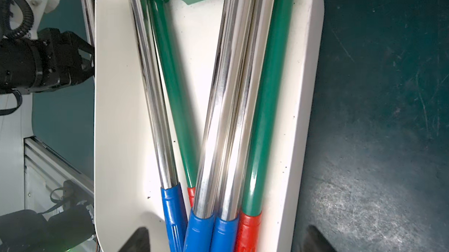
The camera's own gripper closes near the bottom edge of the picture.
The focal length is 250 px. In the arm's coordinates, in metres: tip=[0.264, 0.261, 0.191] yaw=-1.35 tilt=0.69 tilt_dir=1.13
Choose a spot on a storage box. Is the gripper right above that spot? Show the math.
Storage box: at (127, 179)
Where the gripper would land: (318, 148)
Offset right in the image: about -0.261 m
Offset up in the image: about -0.073 m
Image right, in the arm's axes = (cos(yaw), sin(yaw)) = (cos(-1.35), sin(-1.35)) = (0.219, -0.976)
Image up, in the arm's axes = (-sin(yaw), cos(yaw)) = (0.976, 0.219)
Move = offset right * image right + offset up * image up = -0.261 * (0.219, -0.976) + (-0.073) * (0.976, 0.219) = (-0.128, 0.239) m
Target = tip + move = (0.264, 0.261) + (-0.128, 0.239) = (0.136, 0.500) m
Length of the move = sqrt((-0.128)^2 + 0.239^2) = 0.271 m
Lined up (within 0.02 m)? 0.271 >= 0.02, so no
